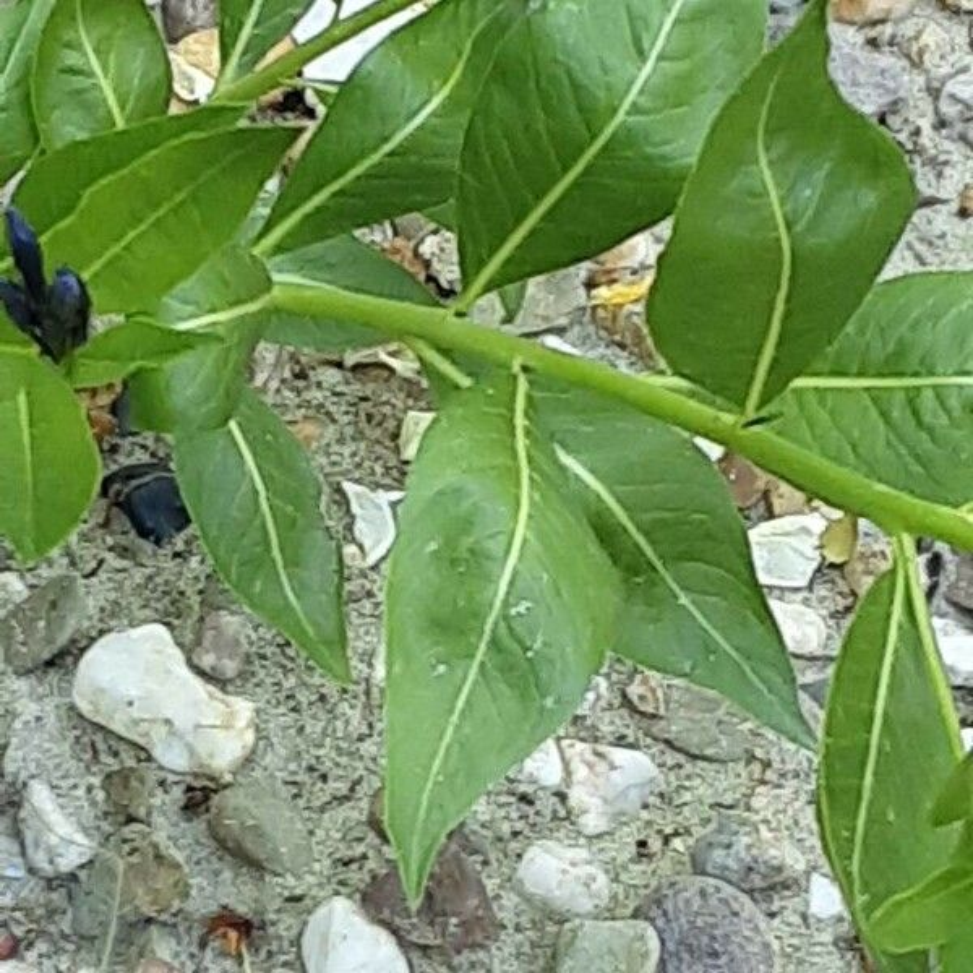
- If you measured straight from the dark blue flower bud near (67, 313) to the green leaf near (484, 617) with a ruler, what would you get (cm)? Answer in a sentence.
- In the real scene, the dark blue flower bud near (67, 313) and the green leaf near (484, 617) are separated by 5.6 cm, point to point.
- Report the point-to-point distance between pixel (524, 782) and the leaf midrib near (492, 612). Measure in cm. Answer in a sentence.
- The leaf midrib near (492, 612) lies at a distance from pixel (524, 782) of about 17.8 cm.
- What distance is the green leaf near (484, 617) from the camera at (cm)? Answer in a sentence.
- The distance from the camera to the green leaf near (484, 617) is 37.0 cm.
- Say how far pixel (474, 417) is from pixel (553, 252). Measure in cm. Answer in a sentence.
- Measured in 3D, the distance from pixel (474, 417) to pixel (553, 252) is 2.6 cm.
- Give me the depth of the leaf midrib near (492, 612). Measure in cm. Answer in a sentence.
- The distance from the camera to the leaf midrib near (492, 612) is 37.1 cm.
